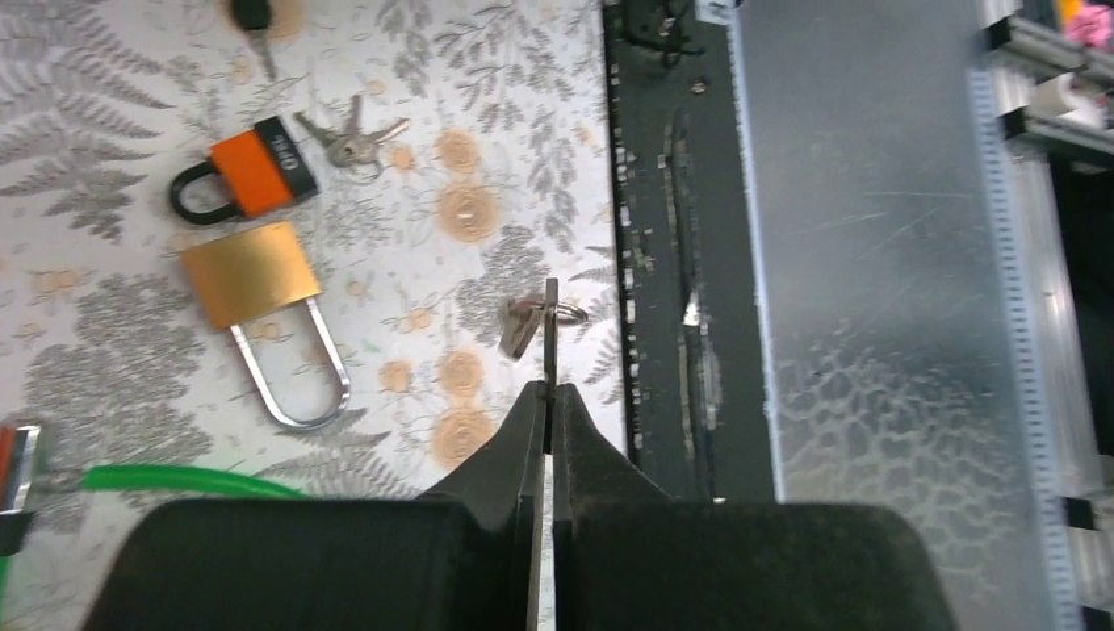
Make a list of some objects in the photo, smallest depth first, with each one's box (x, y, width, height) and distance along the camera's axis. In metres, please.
- green cable: [81, 464, 224, 34], 0.267 m
- brass padlock: [181, 221, 170, 210], 0.298 m
- orange padlock: [169, 117, 149, 108], 0.307 m
- silver key: [247, 30, 30, 52], 0.335 m

